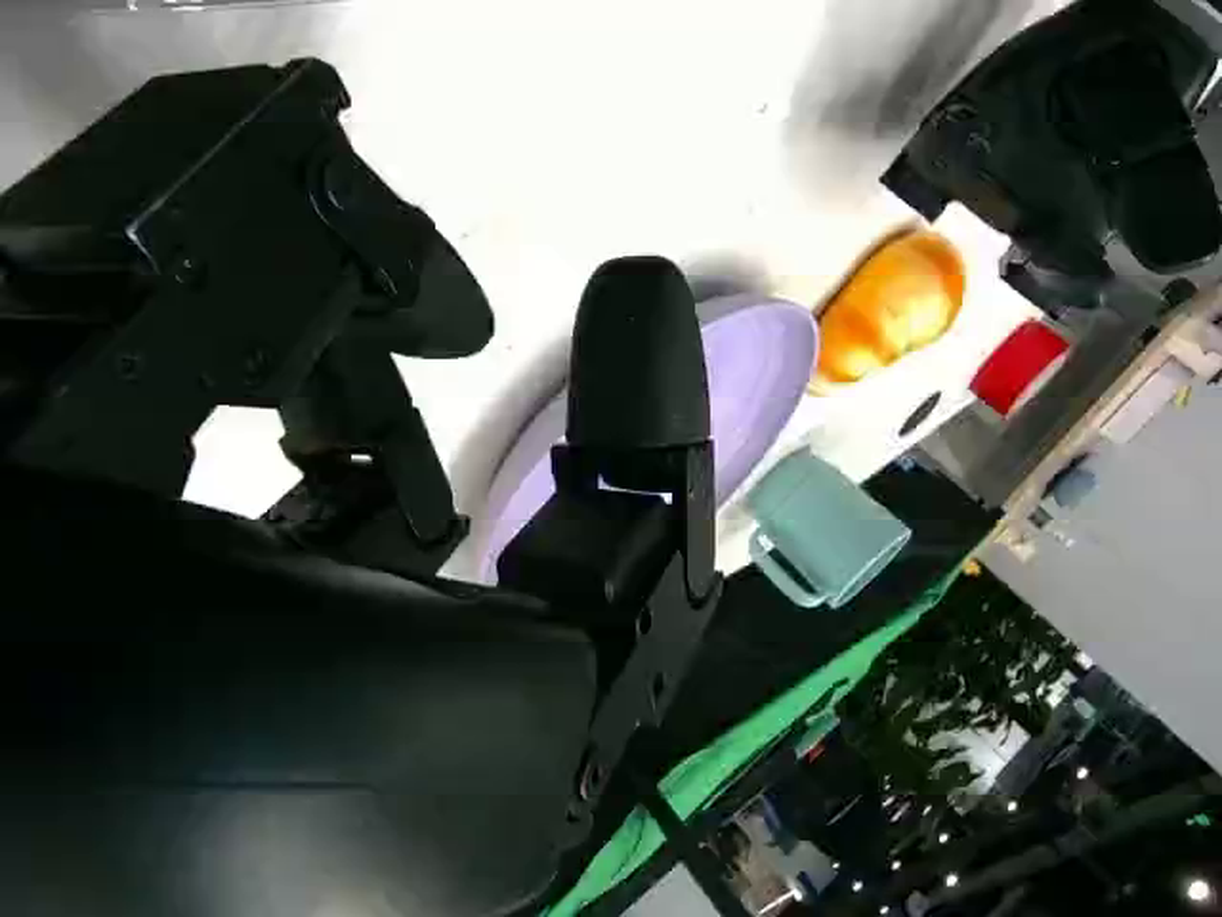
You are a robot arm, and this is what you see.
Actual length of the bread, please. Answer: 97 mm
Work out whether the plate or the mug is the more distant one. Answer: the mug
